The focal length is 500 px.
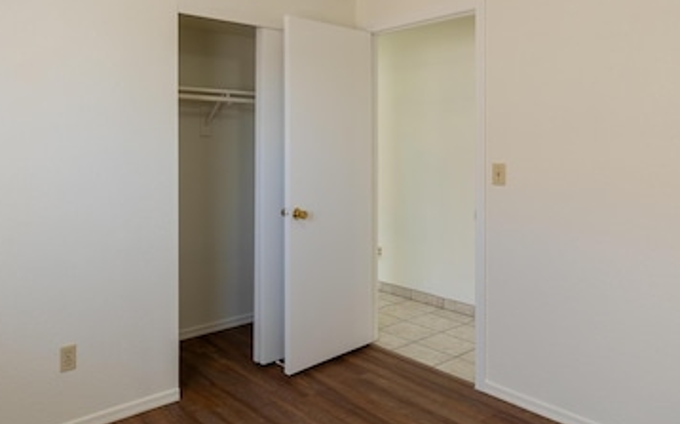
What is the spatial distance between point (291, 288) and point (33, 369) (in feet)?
4.64

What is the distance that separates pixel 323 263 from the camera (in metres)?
3.16

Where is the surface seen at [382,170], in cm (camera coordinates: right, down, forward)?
(35, -40, 483)

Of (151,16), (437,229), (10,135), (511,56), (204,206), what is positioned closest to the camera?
(10,135)

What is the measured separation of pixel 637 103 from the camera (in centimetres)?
244

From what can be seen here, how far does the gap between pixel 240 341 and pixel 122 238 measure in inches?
58.2

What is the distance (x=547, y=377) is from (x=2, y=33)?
303cm

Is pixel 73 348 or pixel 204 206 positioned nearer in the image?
pixel 73 348

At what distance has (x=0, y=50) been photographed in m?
1.86

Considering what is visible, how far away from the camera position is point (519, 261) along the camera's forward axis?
2.85 metres

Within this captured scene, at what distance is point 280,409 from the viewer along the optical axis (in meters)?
2.66

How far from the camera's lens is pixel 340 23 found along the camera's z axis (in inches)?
133

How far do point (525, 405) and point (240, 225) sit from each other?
6.92 ft

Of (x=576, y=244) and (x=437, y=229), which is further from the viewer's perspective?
(x=437, y=229)

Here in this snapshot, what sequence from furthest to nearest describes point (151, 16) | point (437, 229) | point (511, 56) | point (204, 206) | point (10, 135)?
point (437, 229) → point (204, 206) → point (511, 56) → point (151, 16) → point (10, 135)

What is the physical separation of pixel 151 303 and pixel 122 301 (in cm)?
16

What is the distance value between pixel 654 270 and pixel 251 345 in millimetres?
2283

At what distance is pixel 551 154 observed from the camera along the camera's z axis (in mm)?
2698

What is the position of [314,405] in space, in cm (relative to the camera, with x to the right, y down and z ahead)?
(-16, 100, 273)

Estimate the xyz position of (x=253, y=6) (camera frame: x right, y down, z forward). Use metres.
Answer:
(-0.51, -1.19, 2.79)

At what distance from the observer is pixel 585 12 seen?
254cm

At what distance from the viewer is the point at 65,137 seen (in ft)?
6.87

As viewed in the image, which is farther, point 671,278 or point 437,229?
point 437,229
